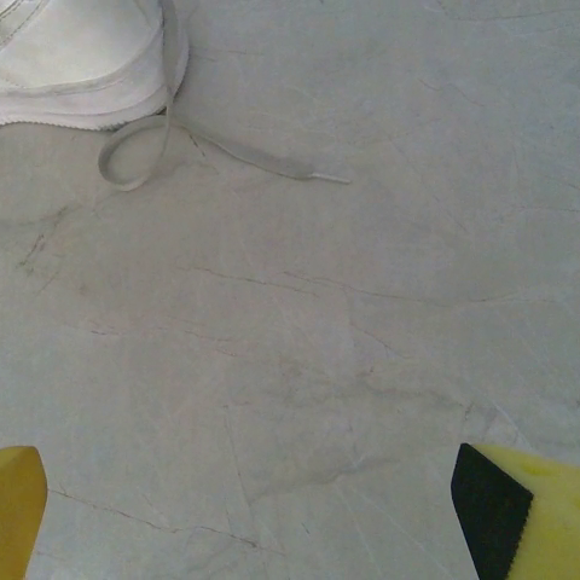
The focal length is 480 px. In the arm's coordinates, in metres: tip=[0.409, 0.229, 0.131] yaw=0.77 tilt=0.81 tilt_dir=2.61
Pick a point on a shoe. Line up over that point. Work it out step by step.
Shoe: pixel (69, 63)
Going straight down, the gripper lands at: (322, 456)
Gap right in the image ≈ -0.104 m
Gap up in the image ≈ 0.182 m
Image right, in the arm's axes = (cos(yaw), sin(yaw)) = (cos(0.77), sin(0.77)) = (0.718, 0.696)
Image up, in the arm's axes = (-sin(yaw), cos(yaw)) = (-0.696, 0.718)
Move = gap right × image right + gap up × image up = -0.104 × (0.718, 0.696) + 0.182 × (-0.696, 0.718) = (-0.201, 0.058) m
Goal = tip + move = (0.409, 0.229) + (-0.201, 0.058) = (0.208, 0.287) m
Distance to move = √((-0.201)² + 0.058²) = 0.209 m
Lined up before moving (within 0.02 m)? 0.209 ≥ 0.02, so no
